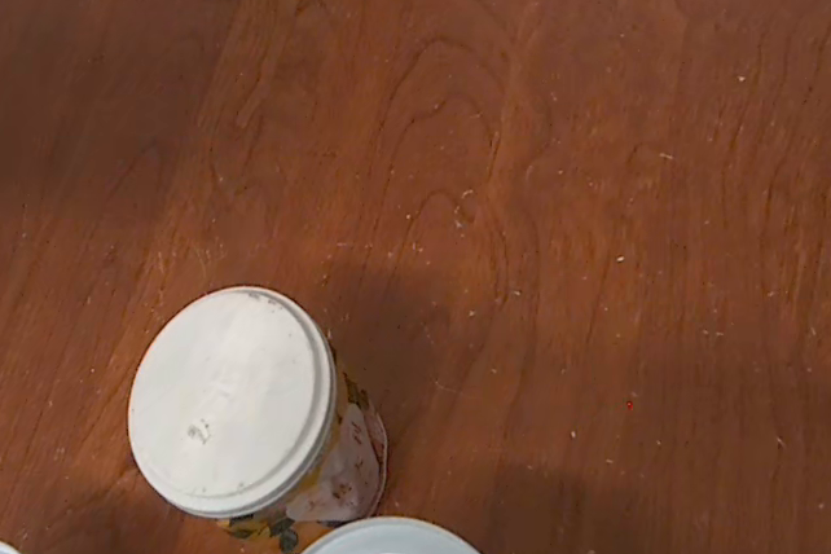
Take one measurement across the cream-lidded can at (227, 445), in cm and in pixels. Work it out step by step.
Actual size ~ 6.2 cm
Opposite edges: (160, 495), (339, 365)
Size in pixels = sqrt((339 - 160)**2 + (495 - 365)**2) = 221 px
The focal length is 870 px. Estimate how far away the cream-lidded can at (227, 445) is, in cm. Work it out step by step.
Distance from the camera = focal length * actual size / size in pixels = 870 * 6.2 / 221 = 24.4 cm
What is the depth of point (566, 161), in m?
0.337
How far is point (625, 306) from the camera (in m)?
0.305
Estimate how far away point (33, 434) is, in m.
0.373
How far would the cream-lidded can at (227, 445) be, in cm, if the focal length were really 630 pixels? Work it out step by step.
Distance from the camera = focal length * actual size / size in pixels = 630 * 6.2 / 221 = 17.7 cm
